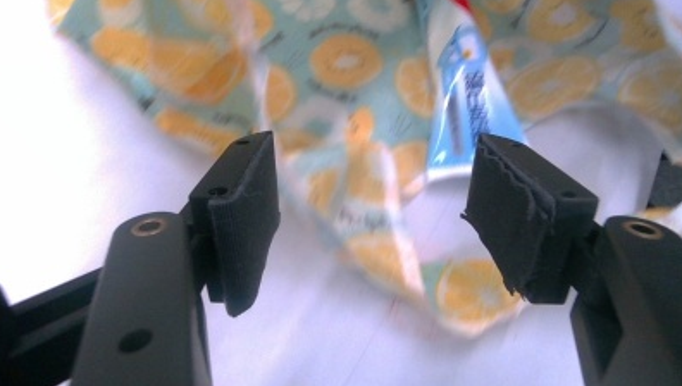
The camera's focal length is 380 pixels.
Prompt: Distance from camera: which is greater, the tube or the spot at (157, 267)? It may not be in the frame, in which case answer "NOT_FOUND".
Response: The tube.

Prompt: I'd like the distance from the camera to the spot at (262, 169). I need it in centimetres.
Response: Roughly 9.8 centimeters.

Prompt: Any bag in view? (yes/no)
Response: Yes.

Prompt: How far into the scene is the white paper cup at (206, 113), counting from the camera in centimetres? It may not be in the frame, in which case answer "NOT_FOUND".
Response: NOT_FOUND

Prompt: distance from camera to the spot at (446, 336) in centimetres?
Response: Roughly 18.9 centimeters.

